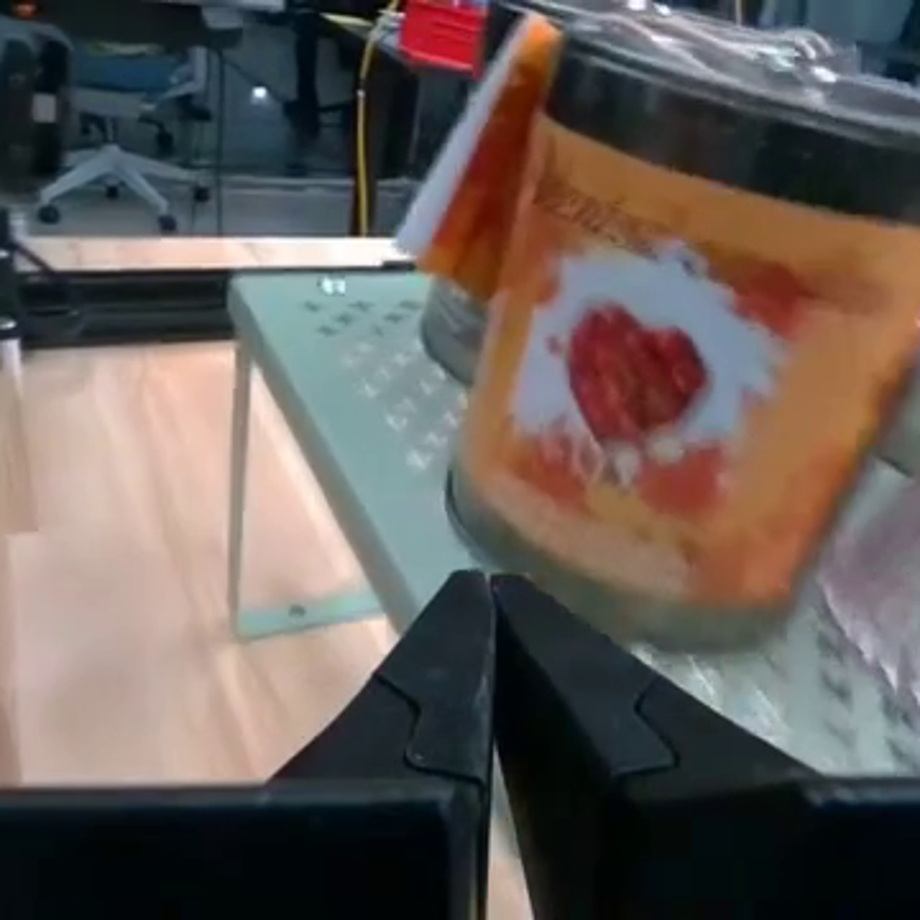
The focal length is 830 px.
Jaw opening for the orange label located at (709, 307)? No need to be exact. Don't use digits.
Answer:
Fifty-nine millimetres.
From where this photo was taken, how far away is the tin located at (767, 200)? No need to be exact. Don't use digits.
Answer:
One hundred one millimetres.
